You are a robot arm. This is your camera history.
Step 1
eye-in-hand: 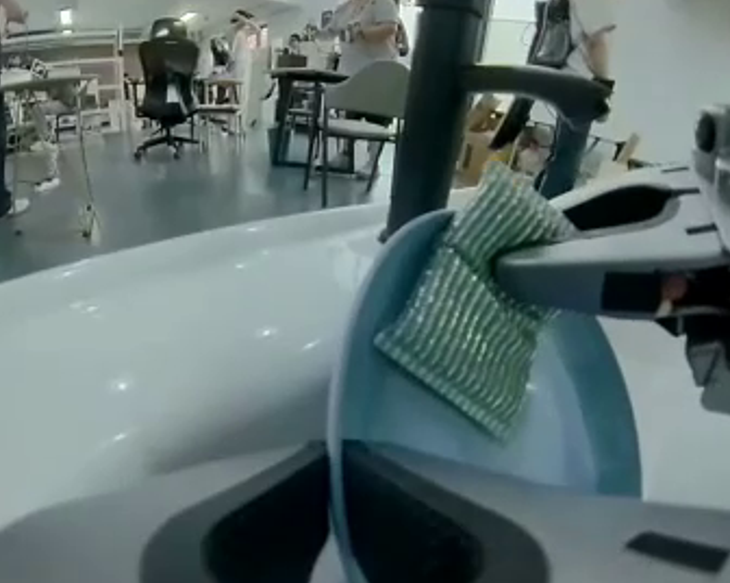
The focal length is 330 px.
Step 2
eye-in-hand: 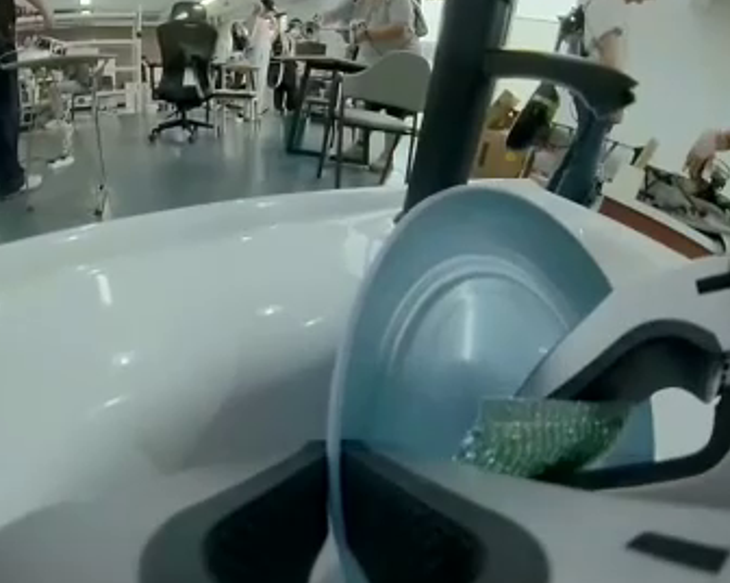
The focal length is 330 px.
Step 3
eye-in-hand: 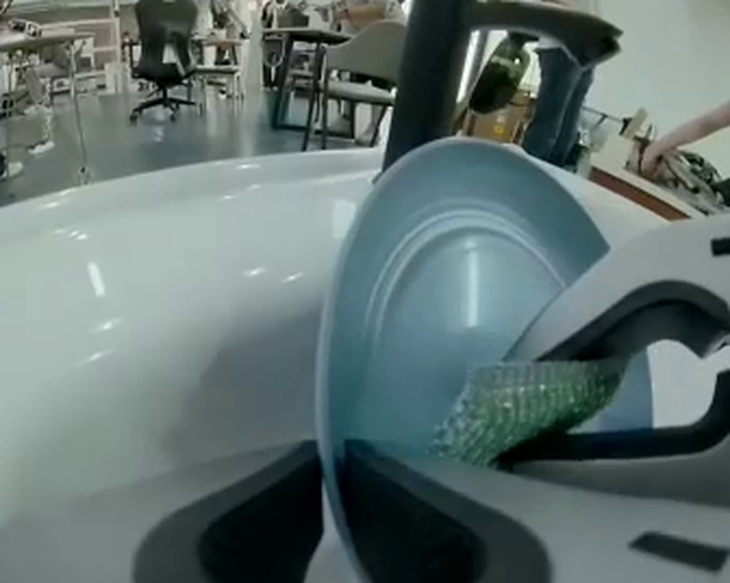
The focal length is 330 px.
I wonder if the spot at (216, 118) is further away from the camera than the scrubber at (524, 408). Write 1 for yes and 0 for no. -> 1
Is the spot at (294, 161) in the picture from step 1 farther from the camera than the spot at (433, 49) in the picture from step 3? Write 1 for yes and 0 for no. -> 1
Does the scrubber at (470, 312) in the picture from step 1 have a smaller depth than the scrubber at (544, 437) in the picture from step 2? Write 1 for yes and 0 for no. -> 0
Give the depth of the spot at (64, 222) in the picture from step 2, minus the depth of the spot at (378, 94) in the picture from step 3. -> -0.601 m
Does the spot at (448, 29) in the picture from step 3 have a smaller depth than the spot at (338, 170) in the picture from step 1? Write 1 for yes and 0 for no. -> 1
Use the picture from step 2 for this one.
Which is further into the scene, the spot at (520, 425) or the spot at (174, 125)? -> the spot at (174, 125)
